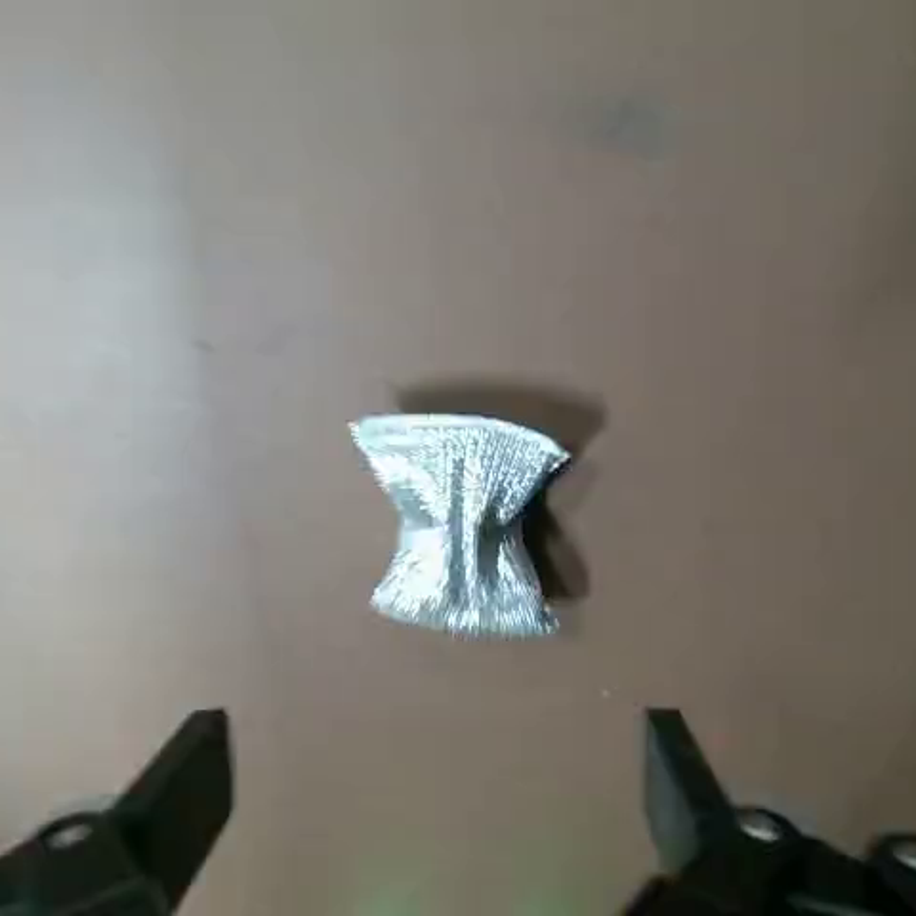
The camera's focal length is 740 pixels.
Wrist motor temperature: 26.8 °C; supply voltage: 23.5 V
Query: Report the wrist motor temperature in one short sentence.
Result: The wrist motor temperature is 26.8 °C.
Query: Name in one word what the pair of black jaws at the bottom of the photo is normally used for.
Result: Gripping
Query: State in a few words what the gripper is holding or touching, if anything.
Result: Nothing
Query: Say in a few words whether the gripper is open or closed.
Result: It is open
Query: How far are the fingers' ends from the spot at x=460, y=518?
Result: approx 15 cm
